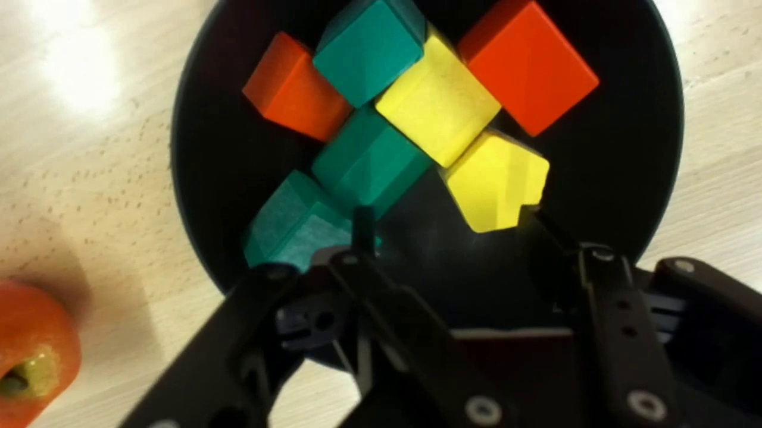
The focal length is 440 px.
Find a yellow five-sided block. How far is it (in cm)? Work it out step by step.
Location: (500, 179)
Edge pixels: (463, 216), (530, 149)
Size in pixels = √((530 - 463)² + (216 - 149)²) = 95 px
Physical size ≈ 3.8 cm
Distance from the camera = focal length · physical size / size in pixels = 440 · 3.8 / 95 = 17.6 cm
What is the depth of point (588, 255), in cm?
12.6
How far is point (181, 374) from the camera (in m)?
0.081
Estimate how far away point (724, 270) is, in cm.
24.1
